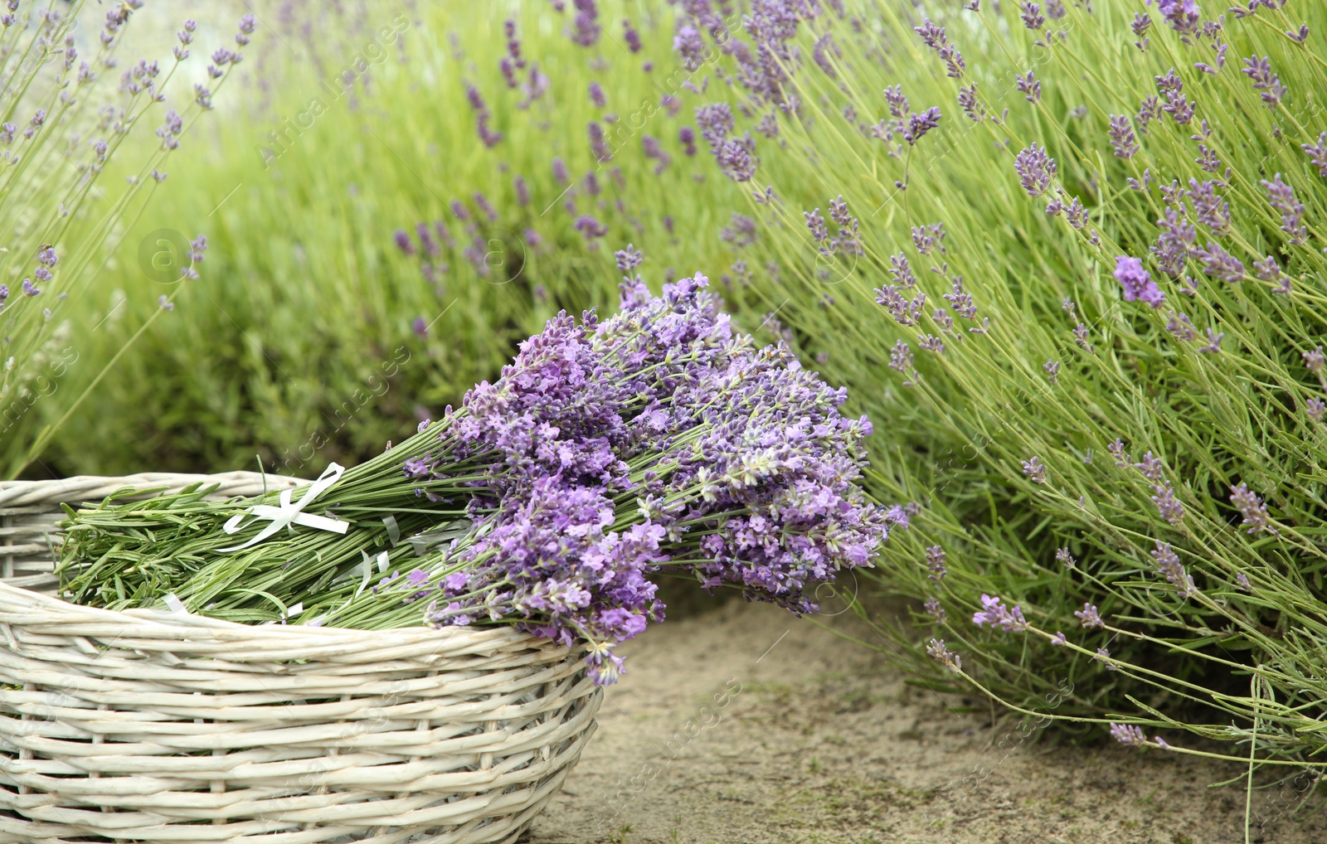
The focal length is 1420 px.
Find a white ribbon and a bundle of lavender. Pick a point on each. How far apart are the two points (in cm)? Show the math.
White ribbon: at (291, 511), depth ~ 66.9 cm
Bundle of lavender: at (539, 499), depth ~ 59.9 cm
Gap across the image ~ 12.3 cm
Depth gap = 66.9 - 59.9 = 7.0 cm
Distance = sqrt(gap across the image**2 + depth gap**2) = sqrt(12.3**2 + 7.0**2) = 14.2 cm
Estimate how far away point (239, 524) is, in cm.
68.3
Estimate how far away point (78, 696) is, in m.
0.584
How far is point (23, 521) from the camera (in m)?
0.756
